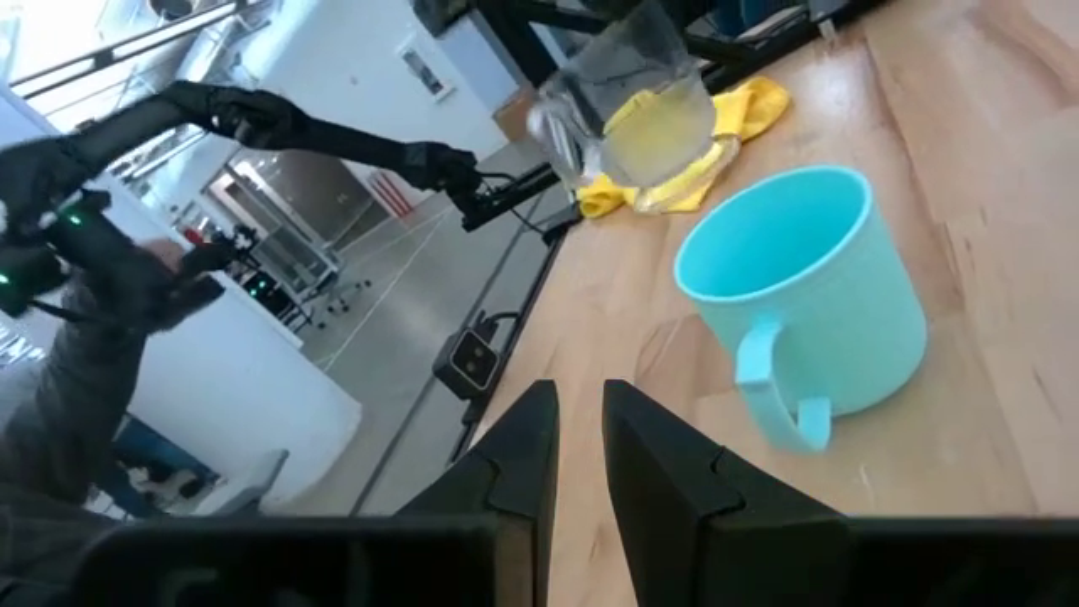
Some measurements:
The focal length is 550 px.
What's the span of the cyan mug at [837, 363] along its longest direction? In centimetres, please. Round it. Looks like 11 cm.
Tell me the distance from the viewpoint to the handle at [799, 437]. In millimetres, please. Its depth is about 218 mm.
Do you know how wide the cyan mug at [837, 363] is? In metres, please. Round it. Somewhere near 0.08 m.
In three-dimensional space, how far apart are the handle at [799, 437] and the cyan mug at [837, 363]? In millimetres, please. approx 35 mm
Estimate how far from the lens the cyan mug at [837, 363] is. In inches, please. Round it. Depth: 9 in.
